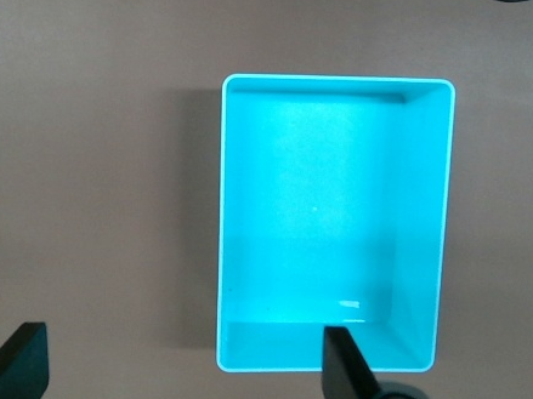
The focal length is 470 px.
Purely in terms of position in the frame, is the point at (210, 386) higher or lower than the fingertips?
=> lower
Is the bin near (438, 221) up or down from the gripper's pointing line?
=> down
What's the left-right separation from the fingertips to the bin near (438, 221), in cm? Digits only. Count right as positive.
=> 24.4
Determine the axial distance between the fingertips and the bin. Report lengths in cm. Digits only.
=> 32.4
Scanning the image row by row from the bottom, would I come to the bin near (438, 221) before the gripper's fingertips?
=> no
